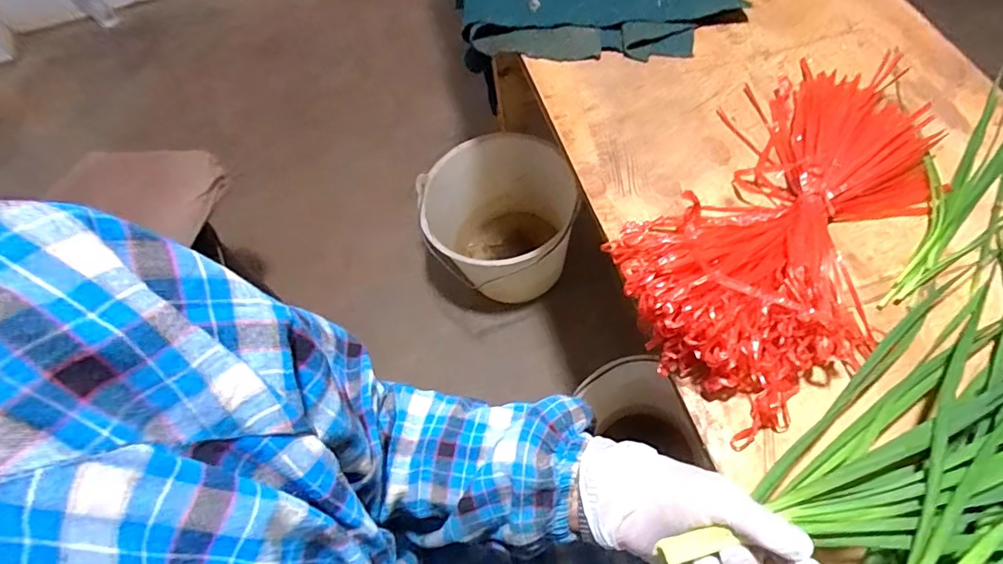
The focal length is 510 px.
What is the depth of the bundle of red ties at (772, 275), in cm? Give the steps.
Edge pixels: (660, 360), (930, 107)
Real size ≈ 33.5 cm
Apparent size = √((930 - 660)² + (360 - 107)²) = 370 px
Distance from the camera = focal length × real size / apparent size = 510 × 33.5 / 370 = 46.2 cm
